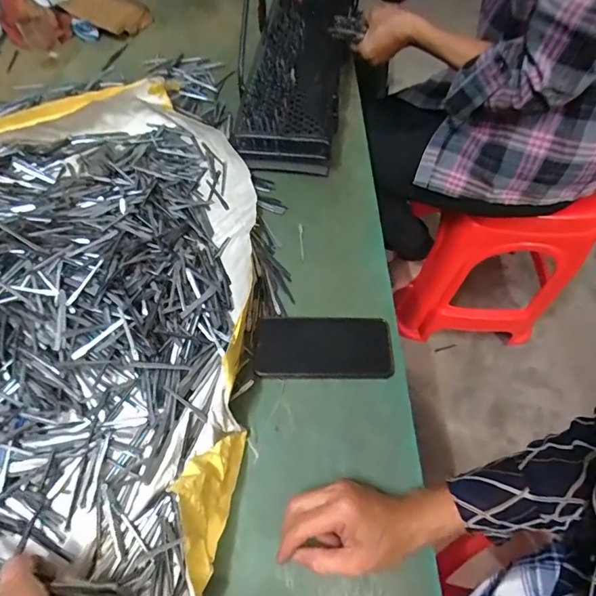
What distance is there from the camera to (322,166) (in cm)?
65.7

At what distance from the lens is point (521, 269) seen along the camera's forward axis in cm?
129.6

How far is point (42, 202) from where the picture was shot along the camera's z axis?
57.3cm

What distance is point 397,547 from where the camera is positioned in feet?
1.188

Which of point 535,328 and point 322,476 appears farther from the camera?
point 535,328

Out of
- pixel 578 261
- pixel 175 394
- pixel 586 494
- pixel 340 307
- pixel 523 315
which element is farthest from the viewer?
pixel 523 315

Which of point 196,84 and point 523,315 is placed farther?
point 523,315

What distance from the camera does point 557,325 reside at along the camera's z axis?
1.224 metres

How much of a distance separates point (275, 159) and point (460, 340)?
2.682 ft

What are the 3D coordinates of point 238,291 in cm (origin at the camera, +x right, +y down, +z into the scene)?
(-7.7, -0.8, 54.3)

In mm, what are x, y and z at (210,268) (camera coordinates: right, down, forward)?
(-117, -39, 559)

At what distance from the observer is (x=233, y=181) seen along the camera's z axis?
2.117ft

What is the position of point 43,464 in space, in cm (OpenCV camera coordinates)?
(-25.5, 16.7, 41.9)

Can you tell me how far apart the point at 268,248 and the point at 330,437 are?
27.2cm

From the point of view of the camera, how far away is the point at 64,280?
496 mm

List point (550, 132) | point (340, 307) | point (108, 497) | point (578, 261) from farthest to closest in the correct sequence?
point (578, 261)
point (550, 132)
point (340, 307)
point (108, 497)

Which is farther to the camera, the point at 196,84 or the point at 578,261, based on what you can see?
the point at 578,261

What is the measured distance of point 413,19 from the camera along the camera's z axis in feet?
2.085

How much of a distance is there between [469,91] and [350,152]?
200mm

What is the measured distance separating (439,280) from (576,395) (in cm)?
53.6

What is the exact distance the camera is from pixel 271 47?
2.311 feet

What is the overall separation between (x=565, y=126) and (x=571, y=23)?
0.487 feet

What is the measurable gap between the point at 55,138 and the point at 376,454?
69.3 cm
